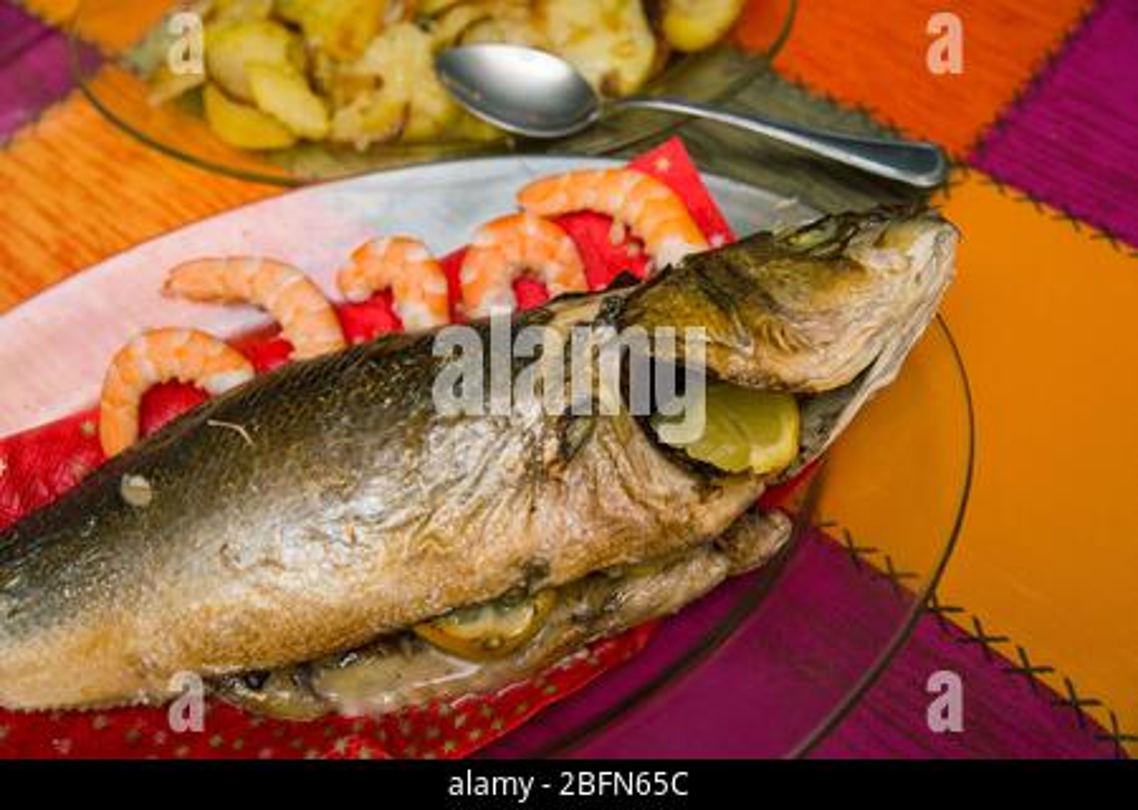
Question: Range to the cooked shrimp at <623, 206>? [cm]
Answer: Roughly 57.5 cm.

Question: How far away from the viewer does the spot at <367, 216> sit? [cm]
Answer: Roughly 59.9 cm.

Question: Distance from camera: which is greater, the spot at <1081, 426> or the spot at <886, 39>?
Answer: The spot at <886, 39>.

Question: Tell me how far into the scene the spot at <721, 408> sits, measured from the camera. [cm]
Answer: Roughly 48.9 cm.

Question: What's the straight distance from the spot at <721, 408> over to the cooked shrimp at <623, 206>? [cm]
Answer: Roughly 11.1 cm.

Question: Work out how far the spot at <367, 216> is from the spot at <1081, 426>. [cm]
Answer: Roughly 24.1 cm.

